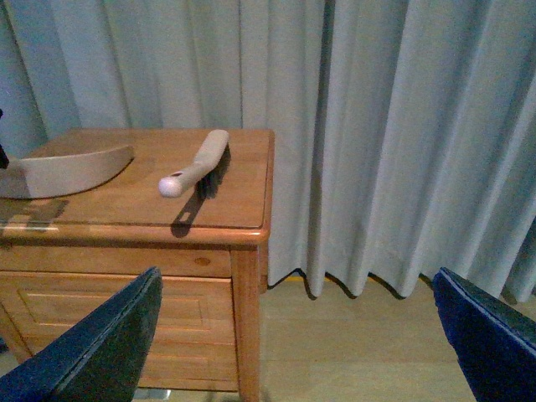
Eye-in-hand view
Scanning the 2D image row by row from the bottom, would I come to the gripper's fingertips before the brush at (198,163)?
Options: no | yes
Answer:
yes
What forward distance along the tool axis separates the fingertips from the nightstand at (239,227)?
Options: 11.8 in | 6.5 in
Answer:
11.8 in
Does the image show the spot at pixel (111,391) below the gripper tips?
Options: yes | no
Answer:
yes
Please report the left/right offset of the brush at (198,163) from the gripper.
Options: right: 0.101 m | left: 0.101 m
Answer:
left: 0.101 m
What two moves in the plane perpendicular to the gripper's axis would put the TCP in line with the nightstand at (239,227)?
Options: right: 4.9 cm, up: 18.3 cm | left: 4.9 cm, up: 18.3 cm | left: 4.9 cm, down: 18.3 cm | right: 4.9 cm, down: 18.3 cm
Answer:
left: 4.9 cm, down: 18.3 cm
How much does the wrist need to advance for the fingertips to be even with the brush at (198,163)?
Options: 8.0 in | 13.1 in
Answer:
13.1 in
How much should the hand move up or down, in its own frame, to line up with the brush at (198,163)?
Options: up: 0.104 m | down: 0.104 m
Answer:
down: 0.104 m
